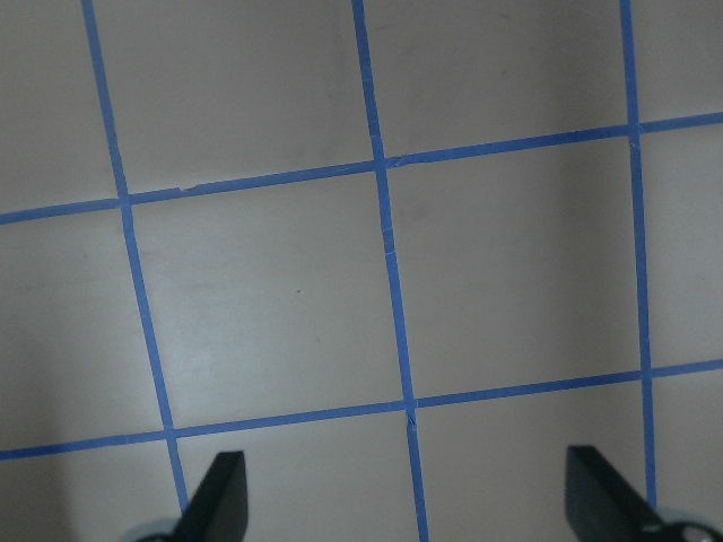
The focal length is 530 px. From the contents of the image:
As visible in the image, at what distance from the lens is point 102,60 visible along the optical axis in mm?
482

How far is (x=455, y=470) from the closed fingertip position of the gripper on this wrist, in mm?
416

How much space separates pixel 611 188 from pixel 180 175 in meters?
0.408

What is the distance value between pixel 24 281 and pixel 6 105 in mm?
168

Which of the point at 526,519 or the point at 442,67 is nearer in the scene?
the point at 442,67

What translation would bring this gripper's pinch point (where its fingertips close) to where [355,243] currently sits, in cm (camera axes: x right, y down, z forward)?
(-2.0, -8.4, 34.6)

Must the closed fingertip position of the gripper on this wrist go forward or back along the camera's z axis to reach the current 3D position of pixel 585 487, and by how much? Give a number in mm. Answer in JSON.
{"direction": "back", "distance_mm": 28}

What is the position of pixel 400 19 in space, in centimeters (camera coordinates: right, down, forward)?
(3.3, -22.7, 47.4)

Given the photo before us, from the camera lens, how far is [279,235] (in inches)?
19.90

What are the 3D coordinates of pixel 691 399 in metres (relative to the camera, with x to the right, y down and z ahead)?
(0.330, 0.129, 0.527)

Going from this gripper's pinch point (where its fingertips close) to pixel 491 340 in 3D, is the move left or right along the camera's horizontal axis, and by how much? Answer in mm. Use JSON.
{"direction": "right", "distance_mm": 115}

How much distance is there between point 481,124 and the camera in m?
0.488

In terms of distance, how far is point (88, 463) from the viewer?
543 millimetres

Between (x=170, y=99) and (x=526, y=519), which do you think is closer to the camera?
(x=170, y=99)

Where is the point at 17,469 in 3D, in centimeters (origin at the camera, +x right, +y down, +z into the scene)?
(-36.2, 20.7, 54.5)

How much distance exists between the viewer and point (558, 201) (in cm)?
49.8

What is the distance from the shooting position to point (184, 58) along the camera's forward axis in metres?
0.481

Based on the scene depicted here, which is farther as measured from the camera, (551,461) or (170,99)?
(551,461)

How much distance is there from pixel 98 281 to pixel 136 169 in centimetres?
11.6

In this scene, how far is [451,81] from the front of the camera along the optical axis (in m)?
0.482

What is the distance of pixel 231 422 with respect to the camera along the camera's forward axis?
1.756 feet

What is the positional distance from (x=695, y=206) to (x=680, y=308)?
0.100 metres

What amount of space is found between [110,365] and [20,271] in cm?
12.5

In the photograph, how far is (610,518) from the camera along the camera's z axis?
0.119m
